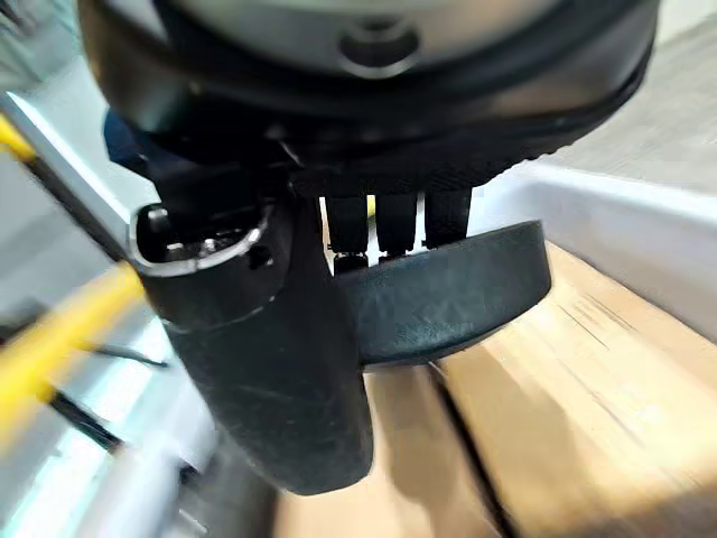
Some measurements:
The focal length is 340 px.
distance the surface at (x=223, y=332) to the surface at (x=411, y=309) - 4.4 centimetres
depth to the surface at (x=223, y=332) - 6.7 centimetres
d(the surface at (x=326, y=454), the surface at (x=137, y=114)) - 8.0 centimetres
